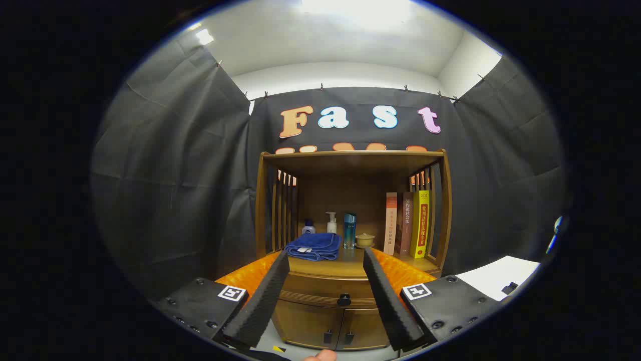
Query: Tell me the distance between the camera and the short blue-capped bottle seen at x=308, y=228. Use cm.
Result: 76.1
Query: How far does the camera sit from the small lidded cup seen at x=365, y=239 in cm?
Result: 66.2
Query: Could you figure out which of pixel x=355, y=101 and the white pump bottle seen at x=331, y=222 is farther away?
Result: pixel x=355, y=101
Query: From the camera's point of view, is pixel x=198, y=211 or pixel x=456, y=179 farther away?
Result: pixel x=456, y=179
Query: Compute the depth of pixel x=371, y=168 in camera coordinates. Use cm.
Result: 61.5
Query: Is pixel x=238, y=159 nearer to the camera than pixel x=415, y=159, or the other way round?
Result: pixel x=415, y=159
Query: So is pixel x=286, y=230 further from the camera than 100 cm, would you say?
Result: No
